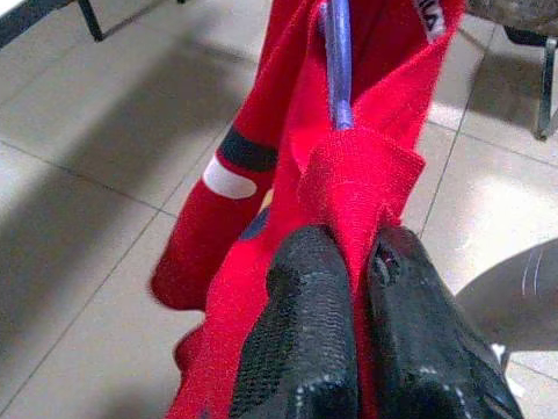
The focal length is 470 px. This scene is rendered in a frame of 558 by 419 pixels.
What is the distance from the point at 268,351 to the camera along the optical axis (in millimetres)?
62

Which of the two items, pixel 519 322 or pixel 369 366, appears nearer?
pixel 369 366

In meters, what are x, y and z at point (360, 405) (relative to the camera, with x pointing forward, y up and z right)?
(0.064, -0.027, 0.011)

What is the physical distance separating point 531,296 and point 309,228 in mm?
372

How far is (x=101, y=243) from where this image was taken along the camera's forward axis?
101.2 centimetres

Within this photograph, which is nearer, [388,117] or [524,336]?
[388,117]

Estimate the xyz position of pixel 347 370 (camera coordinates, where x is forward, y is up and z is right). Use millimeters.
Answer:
(58, -20, 9)

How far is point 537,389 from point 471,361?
1.014m

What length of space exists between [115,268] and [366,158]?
963 millimetres

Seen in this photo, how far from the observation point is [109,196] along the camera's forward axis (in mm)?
1082

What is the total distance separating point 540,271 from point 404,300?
1.224 feet

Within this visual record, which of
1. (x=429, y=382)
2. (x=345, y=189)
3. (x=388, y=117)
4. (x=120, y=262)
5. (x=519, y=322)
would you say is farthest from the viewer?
(x=120, y=262)

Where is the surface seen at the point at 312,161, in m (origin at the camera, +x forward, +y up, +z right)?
(0.095, 0.009, 0.007)

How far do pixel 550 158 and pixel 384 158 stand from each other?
1337 mm

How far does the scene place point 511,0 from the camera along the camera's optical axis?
97.2 centimetres

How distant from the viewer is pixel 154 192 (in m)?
1.082

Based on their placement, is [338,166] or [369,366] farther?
[338,166]

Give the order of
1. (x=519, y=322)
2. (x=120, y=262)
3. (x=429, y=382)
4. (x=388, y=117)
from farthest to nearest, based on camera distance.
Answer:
1. (x=120, y=262)
2. (x=519, y=322)
3. (x=388, y=117)
4. (x=429, y=382)

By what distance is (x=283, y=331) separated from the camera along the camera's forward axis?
63 millimetres

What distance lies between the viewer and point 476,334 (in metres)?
0.063

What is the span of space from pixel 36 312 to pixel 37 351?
0.246 feet

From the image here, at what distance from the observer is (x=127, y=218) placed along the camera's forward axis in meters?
1.043

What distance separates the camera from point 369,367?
6.7 cm
